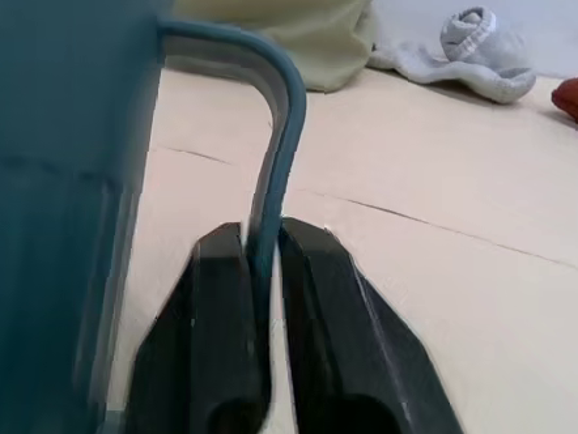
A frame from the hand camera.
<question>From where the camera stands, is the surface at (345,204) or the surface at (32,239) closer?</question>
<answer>The surface at (32,239) is in front.</answer>
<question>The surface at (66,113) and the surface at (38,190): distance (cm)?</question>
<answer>Approximately 1.2 cm.</answer>
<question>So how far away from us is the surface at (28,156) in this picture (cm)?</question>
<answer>Maybe 6.3 cm.</answer>
